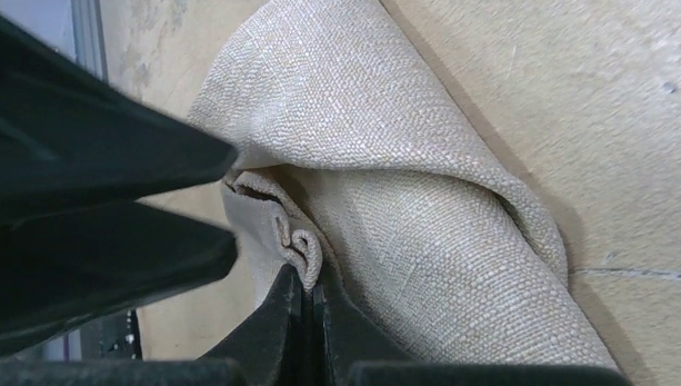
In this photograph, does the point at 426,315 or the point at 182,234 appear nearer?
the point at 426,315

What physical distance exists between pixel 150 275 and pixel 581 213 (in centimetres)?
10.1

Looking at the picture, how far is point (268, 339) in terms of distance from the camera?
3.36 inches

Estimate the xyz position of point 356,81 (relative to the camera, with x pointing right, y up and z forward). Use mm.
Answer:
(4, 26, 116)

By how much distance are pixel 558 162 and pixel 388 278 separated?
0.045 m

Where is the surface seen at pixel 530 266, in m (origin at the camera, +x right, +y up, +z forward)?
(0.036, -0.014, 0.094)

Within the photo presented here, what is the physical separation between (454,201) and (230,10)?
0.172 metres

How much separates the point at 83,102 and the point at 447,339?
0.097 m

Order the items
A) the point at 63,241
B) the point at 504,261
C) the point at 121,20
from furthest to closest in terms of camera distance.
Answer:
the point at 121,20, the point at 63,241, the point at 504,261

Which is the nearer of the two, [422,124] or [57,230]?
[422,124]

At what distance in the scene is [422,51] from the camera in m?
0.135

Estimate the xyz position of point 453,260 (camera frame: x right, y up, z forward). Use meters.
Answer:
(0.023, -0.014, 0.099)

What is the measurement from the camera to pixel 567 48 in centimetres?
10.4

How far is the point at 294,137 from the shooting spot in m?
0.120

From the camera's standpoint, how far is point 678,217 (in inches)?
3.39

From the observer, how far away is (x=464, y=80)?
0.404 ft

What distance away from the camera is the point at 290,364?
0.080 m

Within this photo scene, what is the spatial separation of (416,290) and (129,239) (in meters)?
0.078

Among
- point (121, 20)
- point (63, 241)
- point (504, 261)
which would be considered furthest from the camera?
point (121, 20)

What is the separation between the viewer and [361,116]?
0.365 feet

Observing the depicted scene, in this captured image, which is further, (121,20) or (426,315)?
(121,20)

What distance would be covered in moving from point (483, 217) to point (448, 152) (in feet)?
0.049

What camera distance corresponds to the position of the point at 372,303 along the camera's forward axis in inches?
4.79
